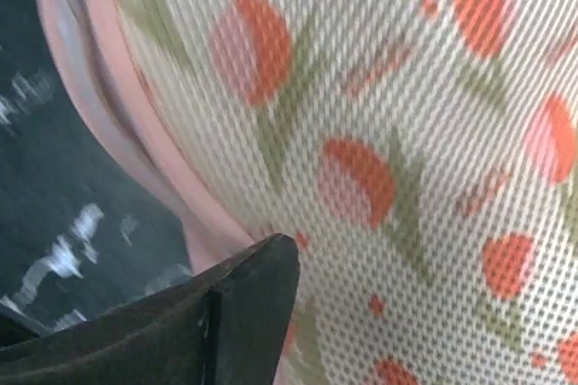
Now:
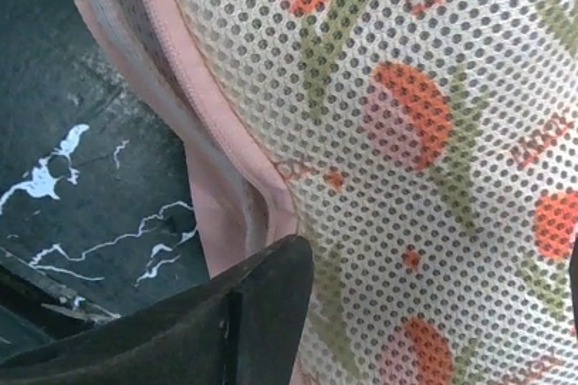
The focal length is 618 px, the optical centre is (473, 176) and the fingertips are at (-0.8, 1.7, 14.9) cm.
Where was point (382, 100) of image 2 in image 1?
[332, 171]
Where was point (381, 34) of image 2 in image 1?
[323, 116]
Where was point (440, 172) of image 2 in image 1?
[392, 228]
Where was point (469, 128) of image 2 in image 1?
[411, 188]
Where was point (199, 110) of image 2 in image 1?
[179, 190]
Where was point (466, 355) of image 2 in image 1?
out of view
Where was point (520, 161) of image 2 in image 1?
[464, 212]
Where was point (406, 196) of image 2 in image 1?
[365, 251]
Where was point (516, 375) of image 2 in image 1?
out of view
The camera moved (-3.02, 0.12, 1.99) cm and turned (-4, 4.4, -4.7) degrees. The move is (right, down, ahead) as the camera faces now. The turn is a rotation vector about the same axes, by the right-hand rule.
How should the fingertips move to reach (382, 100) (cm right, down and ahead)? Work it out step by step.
Same point in image 1: (332, 171)
Lens distortion: small
Corrected for the turn = (332, 171) rotated by (4, -4.4, 4.7) degrees = (283, 113)
Parallax in x = 283 - 382 = -99 px
Pixels from centre = 283 - 473 = -190 px
Depth = (focal length × move right - pixels from centre × move ahead) / parallax = (618 × (-3.02) - (-190) × 1.99) / (-99) = (-1866.36 - (-378.1)) / (-99) = -1488.26 / (-99) = 15.0 cm
Right of the camera = (x - centre x) × depth / focal length = (382 - 473) × 15.0 / 618 = -2.2 cm
Down from the camera = (y - centre y) × depth / focal length = (100 - 176) × 15.0 / 618 = -1.8 cm
Offset = (right, down, depth) - fingertips = (-2.2, -1.8, 15.0) - (-0.8, 1.7, 14.9) = (-1.4, -3.5, 0.1) cm
Between the fingers? no
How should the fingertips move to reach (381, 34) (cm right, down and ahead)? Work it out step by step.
Same point in image 1: (323, 116)
Lens distortion: small
Corrected for the turn = (323, 116) rotated by (4, -4.4, 4.7) degrees = (277, 56)
Parallax in x = 277 - 381 = -104 px
Pixels from centre = 277 - 473 = -196 px
Depth = (focal length × move right - pixels from centre × move ahead) / parallax = (618 × (-3.02) - (-196) × 1.99) / (-104) = (-1866.36 - (-390.04)) / (-104) = -1476.32 / (-104) = 14.2 cm
Right of the camera = (x - centre x) × depth / focal length = (381 - 473) × 14.2 / 618 = -2.1 cm
Down from the camera = (y - centre y) × depth / focal length = (34 - 176) × 14.2 / 618 = -3.3 cm
Offset = (right, down, depth) - fingertips = (-2.1, -3.3, 14.2) - (-0.8, 1.7, 14.9) = (-1.3, -5.0, -0.7) cm
Between the fingers? no
